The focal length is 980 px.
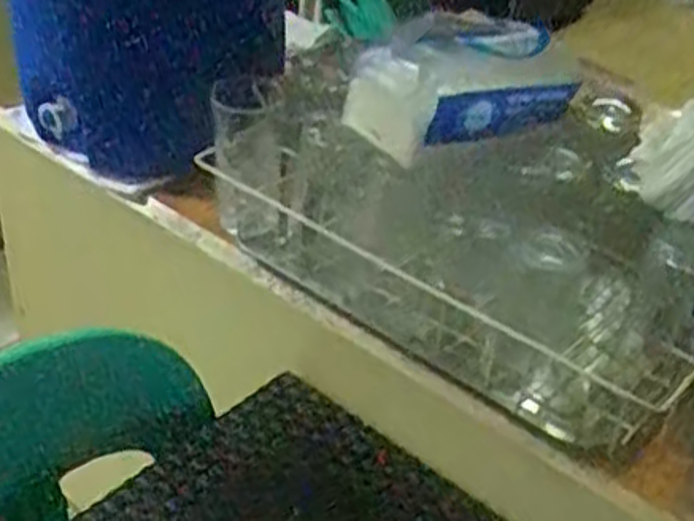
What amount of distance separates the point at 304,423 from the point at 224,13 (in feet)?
1.57

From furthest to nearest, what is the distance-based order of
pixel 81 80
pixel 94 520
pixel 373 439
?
pixel 81 80
pixel 373 439
pixel 94 520

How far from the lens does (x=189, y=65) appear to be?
115.1 cm

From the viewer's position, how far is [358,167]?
2.837 ft

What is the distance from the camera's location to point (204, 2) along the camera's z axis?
1.06 m

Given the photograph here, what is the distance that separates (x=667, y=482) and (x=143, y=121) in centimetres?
71.8

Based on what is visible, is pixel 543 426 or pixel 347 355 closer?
pixel 543 426

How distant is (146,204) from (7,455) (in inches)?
12.78

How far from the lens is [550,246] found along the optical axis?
2.717ft

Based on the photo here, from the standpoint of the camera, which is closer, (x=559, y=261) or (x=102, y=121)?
(x=559, y=261)

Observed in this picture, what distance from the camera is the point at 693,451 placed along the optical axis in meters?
0.79

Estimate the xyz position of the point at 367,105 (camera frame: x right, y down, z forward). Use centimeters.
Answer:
(1.8, -13.5, 85.5)

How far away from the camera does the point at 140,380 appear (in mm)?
926

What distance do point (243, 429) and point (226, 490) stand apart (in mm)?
65

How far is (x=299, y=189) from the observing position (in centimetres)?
94.9

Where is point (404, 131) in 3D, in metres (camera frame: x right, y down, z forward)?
(0.048, -0.109, 0.829)

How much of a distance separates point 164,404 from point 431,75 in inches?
16.05

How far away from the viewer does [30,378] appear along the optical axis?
0.85m

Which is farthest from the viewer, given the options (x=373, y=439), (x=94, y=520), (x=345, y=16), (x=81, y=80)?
(x=345, y=16)

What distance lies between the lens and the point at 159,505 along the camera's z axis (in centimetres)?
84.7

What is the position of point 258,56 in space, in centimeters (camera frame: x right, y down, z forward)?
(-11.0, -25.2, 120.6)

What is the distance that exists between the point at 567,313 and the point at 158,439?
411 mm

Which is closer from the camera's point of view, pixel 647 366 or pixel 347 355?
pixel 647 366
